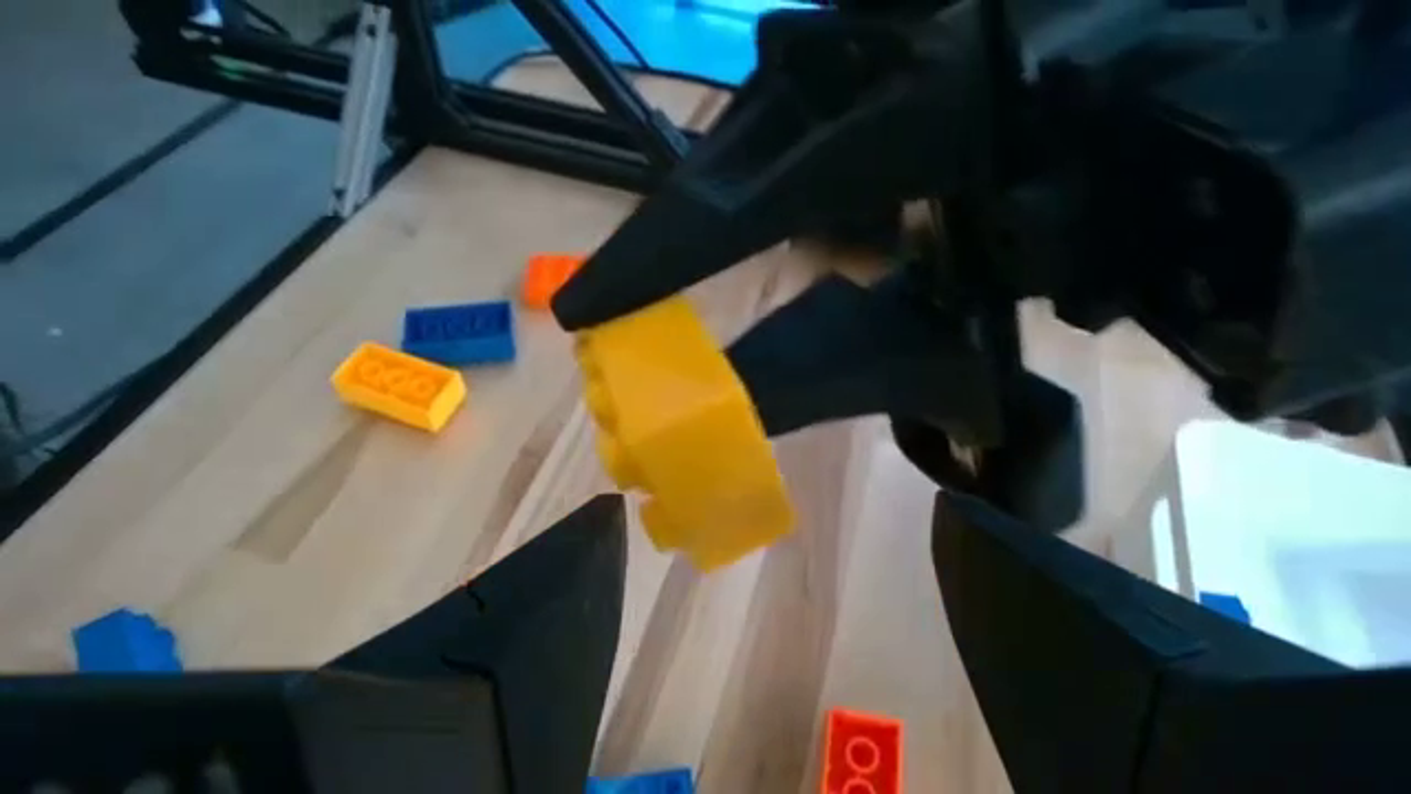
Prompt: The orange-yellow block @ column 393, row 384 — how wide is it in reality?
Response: around 3.6 centimetres

